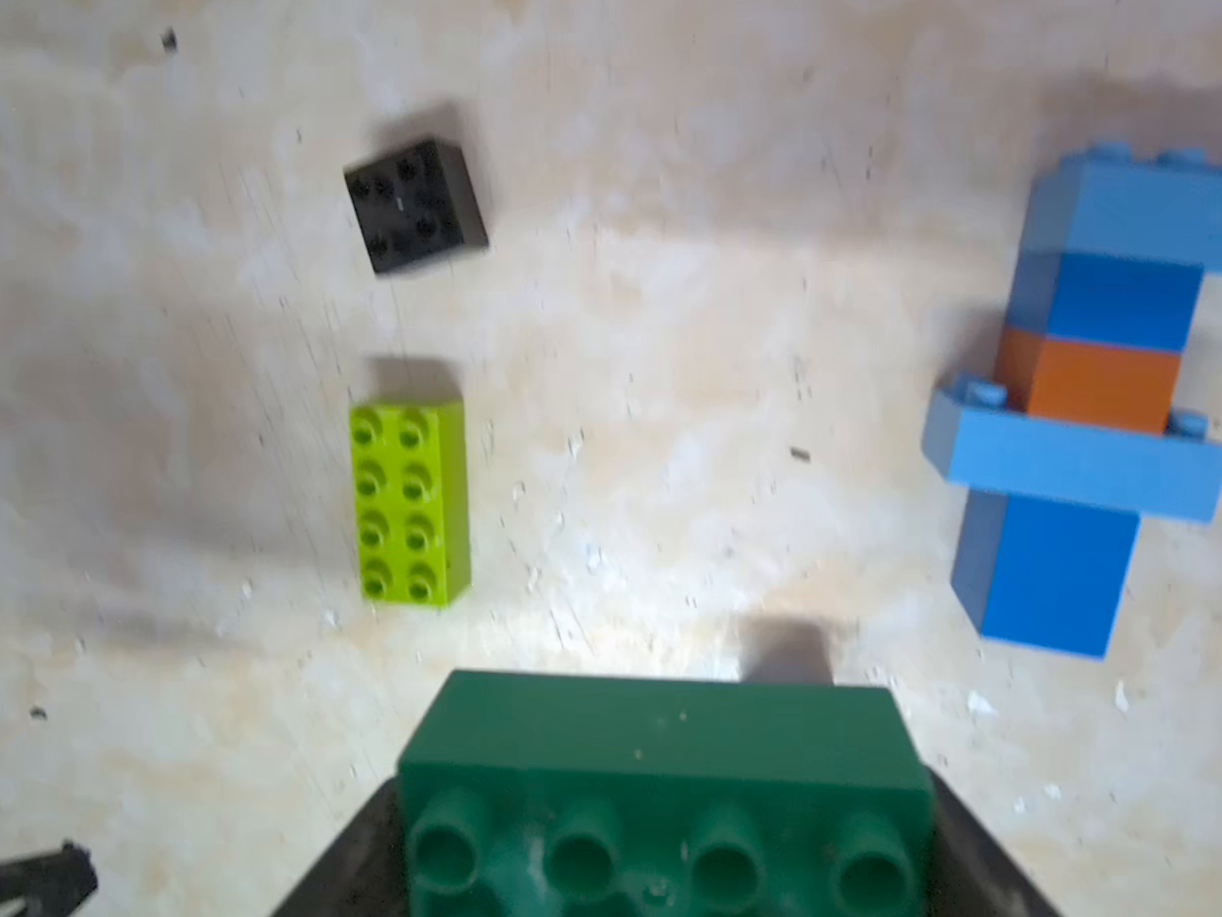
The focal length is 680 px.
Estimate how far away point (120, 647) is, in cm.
28.1
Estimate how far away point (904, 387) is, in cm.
20.7
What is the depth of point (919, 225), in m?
0.20
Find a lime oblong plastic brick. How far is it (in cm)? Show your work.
Position in the image: (407, 439)
Edges: (405, 405), (415, 604)
Apparent size = √((415 - 405)² + (604 - 405)²) = 199 px
True size ≈ 6.2 cm
Depth = focal length · true size / apparent size = 680 · 6.2 / 199 = 21.2 cm
